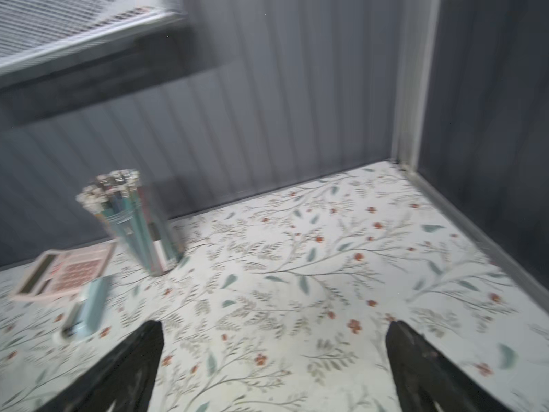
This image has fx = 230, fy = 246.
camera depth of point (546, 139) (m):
0.271
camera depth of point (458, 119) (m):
0.389
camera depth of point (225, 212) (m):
0.547
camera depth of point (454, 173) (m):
0.430
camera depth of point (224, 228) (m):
0.507
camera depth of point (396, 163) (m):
0.552
